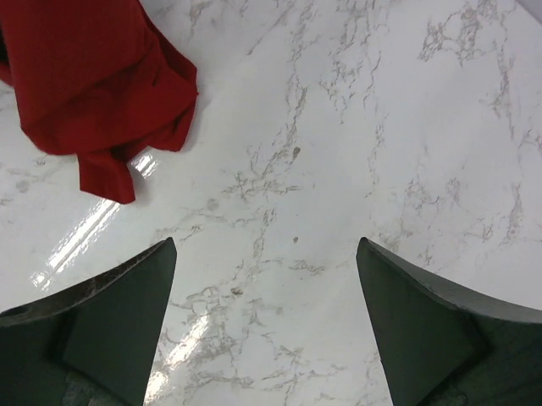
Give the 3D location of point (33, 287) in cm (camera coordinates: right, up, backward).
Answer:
(-24.1, -8.5, -33.4)

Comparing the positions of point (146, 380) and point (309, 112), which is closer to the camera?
point (146, 380)

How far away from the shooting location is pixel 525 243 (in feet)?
1.257

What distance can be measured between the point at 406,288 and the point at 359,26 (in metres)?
0.363

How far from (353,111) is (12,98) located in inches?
14.22

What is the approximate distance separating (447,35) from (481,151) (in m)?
0.143

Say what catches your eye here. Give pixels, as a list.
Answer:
- shirt (94, 76)

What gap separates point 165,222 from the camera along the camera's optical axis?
0.348m

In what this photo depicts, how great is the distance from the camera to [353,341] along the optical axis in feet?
1.185

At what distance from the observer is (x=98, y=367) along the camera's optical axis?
0.278 ft

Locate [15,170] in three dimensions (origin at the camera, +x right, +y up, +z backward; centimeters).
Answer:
(-26.1, 3.4, -33.6)

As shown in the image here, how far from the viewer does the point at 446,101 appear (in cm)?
38.1

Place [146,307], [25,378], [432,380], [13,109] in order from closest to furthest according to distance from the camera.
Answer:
1. [25,378]
2. [432,380]
3. [146,307]
4. [13,109]

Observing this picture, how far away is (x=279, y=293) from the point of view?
35.6 cm

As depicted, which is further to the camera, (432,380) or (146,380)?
(146,380)

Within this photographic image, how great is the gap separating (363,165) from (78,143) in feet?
0.971

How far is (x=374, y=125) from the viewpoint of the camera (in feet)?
1.220

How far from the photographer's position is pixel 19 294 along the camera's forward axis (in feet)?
1.091
